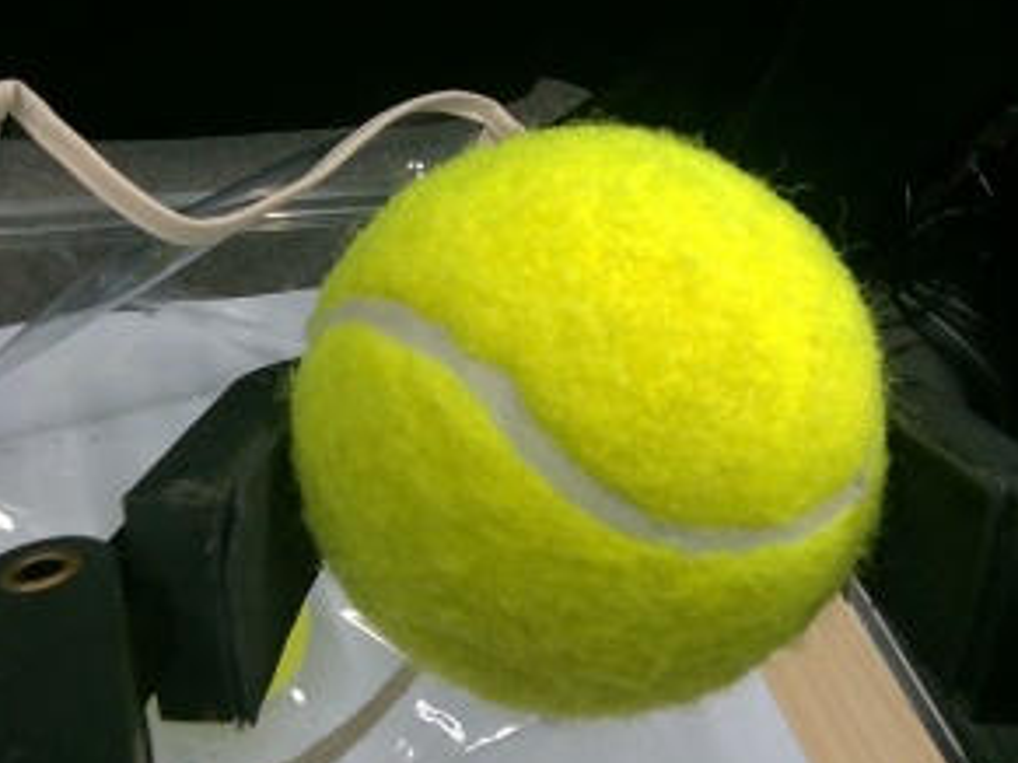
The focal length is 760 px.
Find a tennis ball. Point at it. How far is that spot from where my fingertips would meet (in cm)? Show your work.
Where the fingertips would meet: at (569, 407), depth ≈ 11.2 cm
Tennis ball: at (589, 404), depth ≈ 6.0 cm
Forward = object depth - fingertip depth = 6.0 - 11.2 = -5.2 cm
Right of the fingertips ≈ -0.3 cm
Down from the fingertips ≈ -0.3 cm
Total distance = sqrt(forward^2 + right^2 + down^2) = sqrt((-5.2)^2 + (-0.3)^2 + (-0.3)^2) = 5.2 cm
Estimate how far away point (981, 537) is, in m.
0.071
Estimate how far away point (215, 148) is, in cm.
122.2
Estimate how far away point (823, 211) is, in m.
1.518
